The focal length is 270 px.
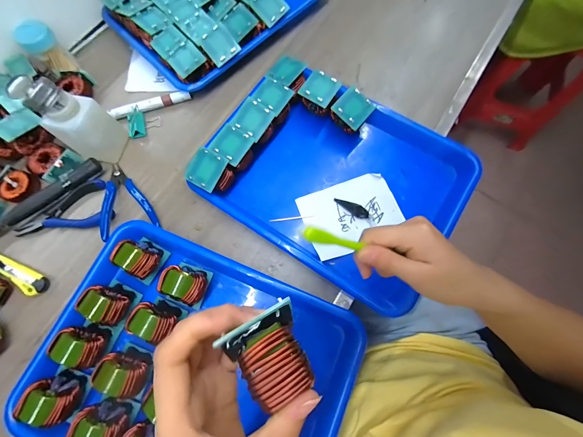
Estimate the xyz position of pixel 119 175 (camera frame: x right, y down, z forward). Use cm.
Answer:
(-24.8, -6.2, 38.8)

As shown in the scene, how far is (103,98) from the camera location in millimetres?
437

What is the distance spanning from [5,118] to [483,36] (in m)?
0.755

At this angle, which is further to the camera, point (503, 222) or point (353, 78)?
point (503, 222)

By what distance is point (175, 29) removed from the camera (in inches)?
16.10

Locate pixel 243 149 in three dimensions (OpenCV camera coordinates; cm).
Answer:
(-6.3, -9.0, 34.7)

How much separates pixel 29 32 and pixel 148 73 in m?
0.153

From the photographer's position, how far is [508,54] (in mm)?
1033

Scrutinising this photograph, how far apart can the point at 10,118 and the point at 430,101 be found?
607mm

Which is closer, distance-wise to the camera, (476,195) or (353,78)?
(353,78)

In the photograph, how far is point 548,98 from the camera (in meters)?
1.689

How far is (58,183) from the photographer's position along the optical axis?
1.215ft

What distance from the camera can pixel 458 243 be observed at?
162.6 centimetres

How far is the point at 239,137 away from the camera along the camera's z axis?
1.150ft

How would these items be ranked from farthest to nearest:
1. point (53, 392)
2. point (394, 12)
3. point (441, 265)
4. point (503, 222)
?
point (503, 222) > point (394, 12) > point (53, 392) > point (441, 265)

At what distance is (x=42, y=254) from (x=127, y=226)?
142 millimetres

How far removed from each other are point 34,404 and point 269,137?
394 millimetres

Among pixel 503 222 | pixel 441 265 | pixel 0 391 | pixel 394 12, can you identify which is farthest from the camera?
pixel 503 222

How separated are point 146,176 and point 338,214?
284mm

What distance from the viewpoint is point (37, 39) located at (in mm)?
385

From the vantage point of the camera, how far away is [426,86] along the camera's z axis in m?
0.440

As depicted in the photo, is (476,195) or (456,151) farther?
(476,195)

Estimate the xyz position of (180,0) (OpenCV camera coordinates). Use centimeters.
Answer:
(-17.8, -35.0, 43.1)
